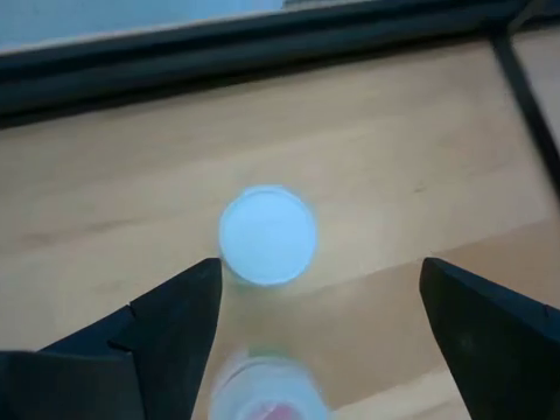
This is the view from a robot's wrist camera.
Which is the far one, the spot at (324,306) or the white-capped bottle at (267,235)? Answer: Between the spot at (324,306) and the white-capped bottle at (267,235), the object deeper in the scene is the spot at (324,306).
